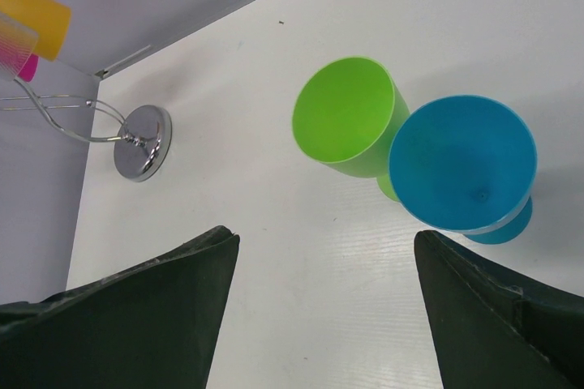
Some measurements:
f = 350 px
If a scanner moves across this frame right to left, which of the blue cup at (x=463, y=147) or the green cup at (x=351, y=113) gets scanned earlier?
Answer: The blue cup
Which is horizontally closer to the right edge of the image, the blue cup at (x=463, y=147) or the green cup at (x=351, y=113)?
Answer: The blue cup
